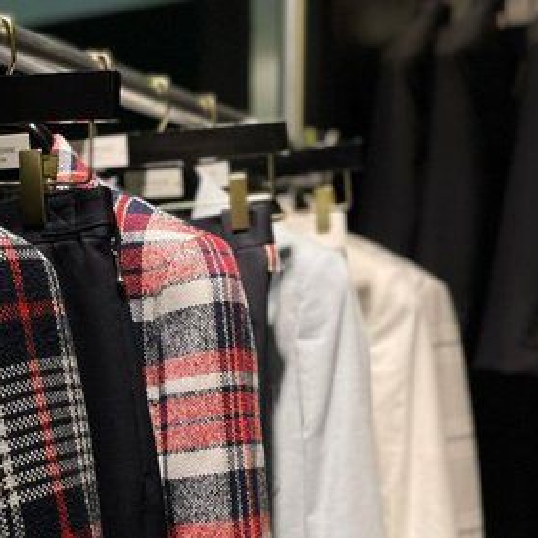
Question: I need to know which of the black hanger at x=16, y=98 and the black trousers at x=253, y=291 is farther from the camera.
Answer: black trousers

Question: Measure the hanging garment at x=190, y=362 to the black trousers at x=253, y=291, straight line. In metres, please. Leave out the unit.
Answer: 0.33

